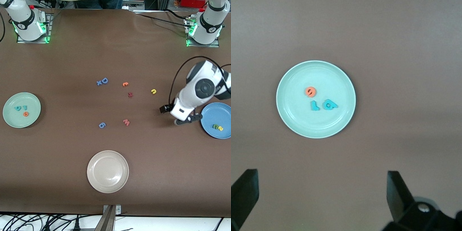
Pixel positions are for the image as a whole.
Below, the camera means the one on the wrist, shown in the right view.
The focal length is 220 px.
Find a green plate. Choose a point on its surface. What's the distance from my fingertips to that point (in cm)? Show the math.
Where the fingertips would meet: pixel (324, 175), depth ≈ 16.4 cm
Green plate: pixel (293, 114), depth ≈ 57.0 cm
Ahead = object depth − fingertip depth = 57.0 − 16.4 = 40.6 cm
Right of the fingertips ≈ -10.8 cm
Down from the fingertips ≈ -1.0 cm
Total distance = √(ahead² + right² + down²) = √(40.6² + (-10.8)² + (-1.0)²) = 42.0 cm
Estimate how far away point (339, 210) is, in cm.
62.2
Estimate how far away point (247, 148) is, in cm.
59.9
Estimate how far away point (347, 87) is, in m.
0.549
